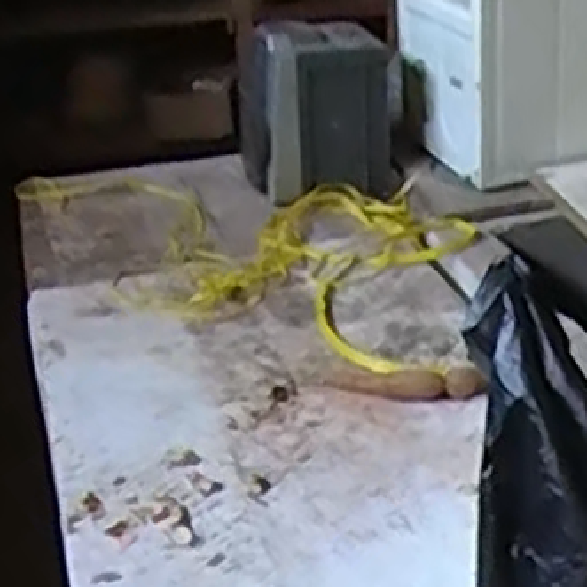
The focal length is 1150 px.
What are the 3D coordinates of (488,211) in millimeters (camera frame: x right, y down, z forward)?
(293, -122, 1719)

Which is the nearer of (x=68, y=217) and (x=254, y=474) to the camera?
(x=254, y=474)

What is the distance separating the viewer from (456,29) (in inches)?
68.47

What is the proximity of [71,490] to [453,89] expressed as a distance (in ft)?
2.997

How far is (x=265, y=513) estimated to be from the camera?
3.669 ft

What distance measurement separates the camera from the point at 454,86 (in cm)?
175.7

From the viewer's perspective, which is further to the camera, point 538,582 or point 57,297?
point 57,297

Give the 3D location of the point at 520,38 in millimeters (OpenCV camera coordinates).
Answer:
(325, -366, 1646)

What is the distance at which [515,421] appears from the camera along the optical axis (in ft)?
2.880

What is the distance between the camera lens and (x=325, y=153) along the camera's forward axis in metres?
1.788

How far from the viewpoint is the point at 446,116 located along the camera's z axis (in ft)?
5.867

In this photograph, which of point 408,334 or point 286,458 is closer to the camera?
point 286,458

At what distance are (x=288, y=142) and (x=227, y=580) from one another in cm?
89.9

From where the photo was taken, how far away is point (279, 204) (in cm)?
179.2

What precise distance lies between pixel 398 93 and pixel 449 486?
0.940 metres

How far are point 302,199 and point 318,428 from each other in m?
0.597

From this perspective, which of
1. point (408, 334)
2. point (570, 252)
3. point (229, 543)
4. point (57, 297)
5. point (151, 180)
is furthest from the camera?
point (151, 180)

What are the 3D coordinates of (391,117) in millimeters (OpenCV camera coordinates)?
(162, -291, 1908)

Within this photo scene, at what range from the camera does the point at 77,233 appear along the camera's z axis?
1.769 m

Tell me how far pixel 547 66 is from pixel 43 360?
2.737ft

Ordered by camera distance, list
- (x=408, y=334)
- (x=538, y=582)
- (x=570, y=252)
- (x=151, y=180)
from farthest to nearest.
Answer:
(x=151, y=180) > (x=570, y=252) > (x=408, y=334) > (x=538, y=582)

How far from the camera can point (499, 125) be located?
1.703 meters

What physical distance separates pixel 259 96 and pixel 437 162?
0.293 meters
